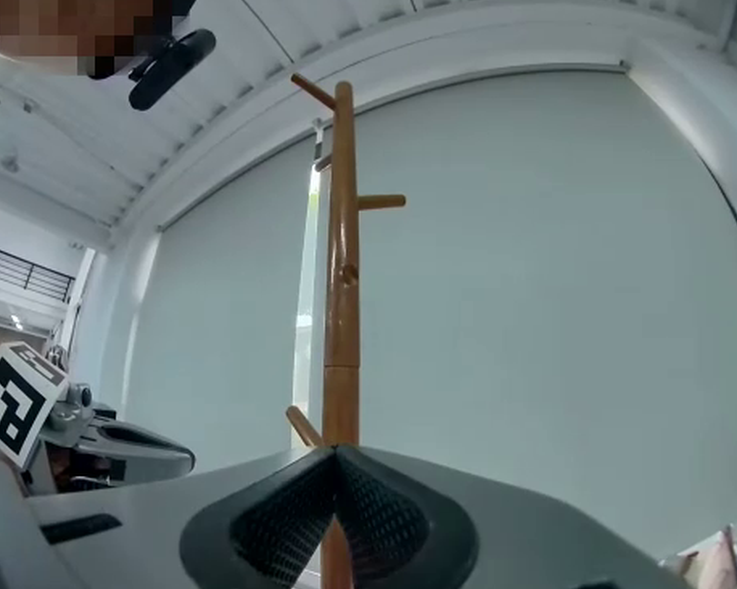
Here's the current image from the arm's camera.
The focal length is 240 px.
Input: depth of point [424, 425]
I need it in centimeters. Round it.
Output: 56
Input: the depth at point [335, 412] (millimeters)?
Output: 183
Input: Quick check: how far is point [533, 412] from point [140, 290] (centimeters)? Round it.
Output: 263
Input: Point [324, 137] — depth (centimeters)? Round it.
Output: 121
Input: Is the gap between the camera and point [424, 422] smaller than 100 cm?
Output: Yep
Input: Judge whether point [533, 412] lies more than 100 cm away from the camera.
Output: Nope
